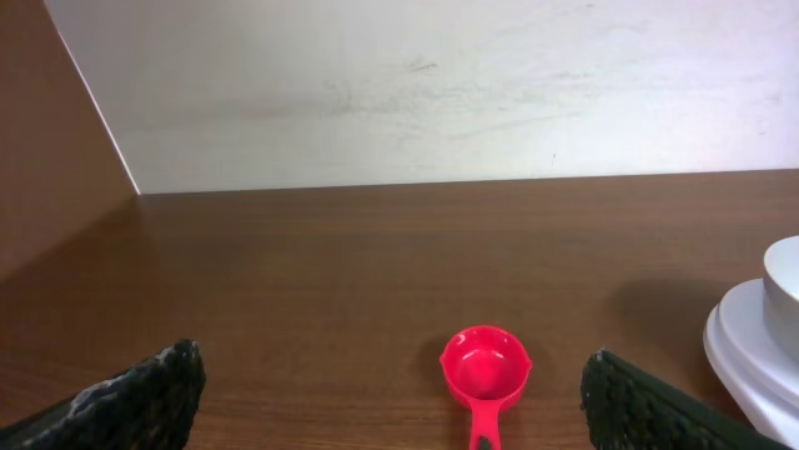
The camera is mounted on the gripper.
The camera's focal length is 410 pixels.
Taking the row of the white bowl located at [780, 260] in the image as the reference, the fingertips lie below it.
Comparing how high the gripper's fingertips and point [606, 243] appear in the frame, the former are lower.
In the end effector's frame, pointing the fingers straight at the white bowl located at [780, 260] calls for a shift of 24.6 centimeters right and 6.2 centimeters down.
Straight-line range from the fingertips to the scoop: 22.1 centimeters.
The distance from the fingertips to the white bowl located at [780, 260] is 29.6 centimeters.
